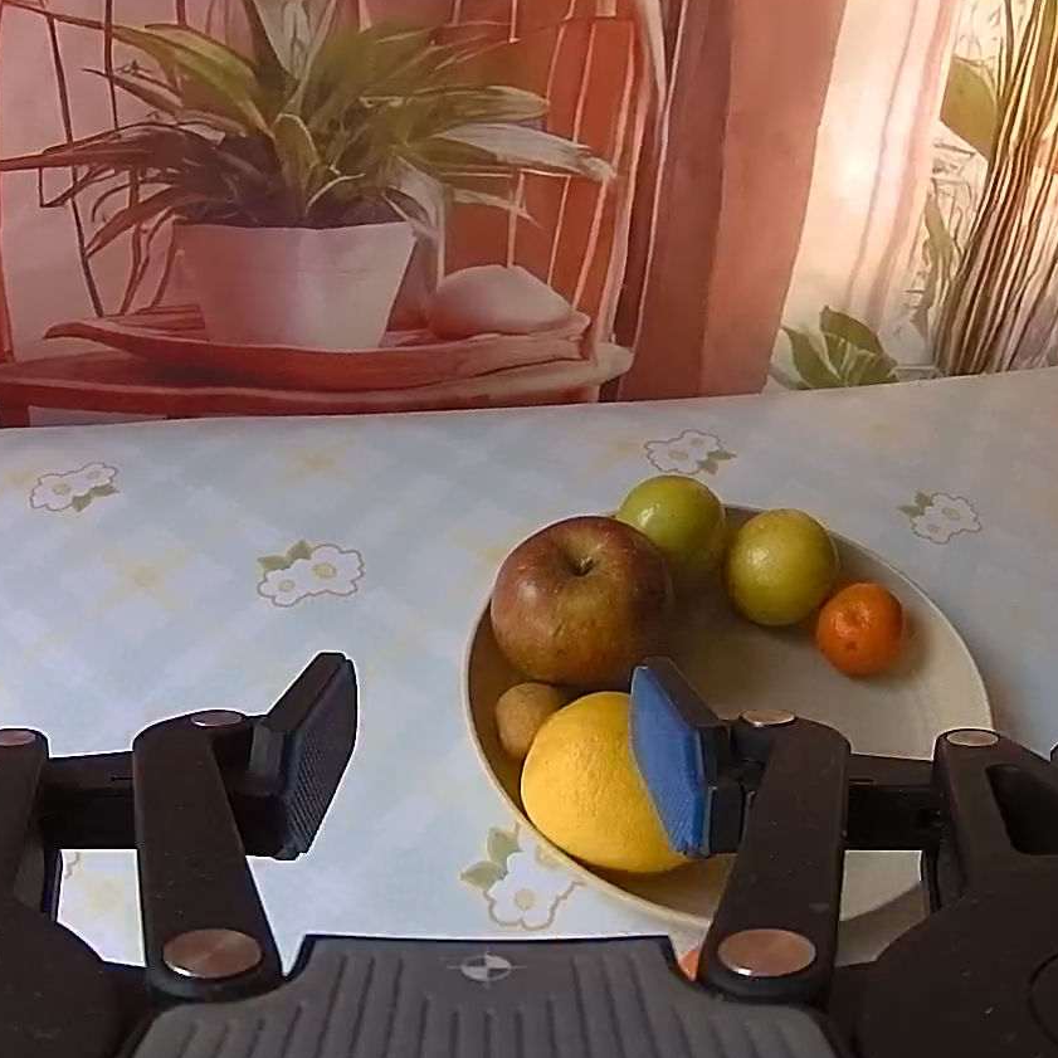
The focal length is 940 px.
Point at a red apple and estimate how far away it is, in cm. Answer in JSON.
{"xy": [586, 593], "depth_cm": 30.7}
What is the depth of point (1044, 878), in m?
0.06
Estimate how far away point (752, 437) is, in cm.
48.9
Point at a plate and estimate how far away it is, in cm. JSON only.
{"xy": [741, 667], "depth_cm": 35.0}
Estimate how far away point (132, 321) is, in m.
0.55
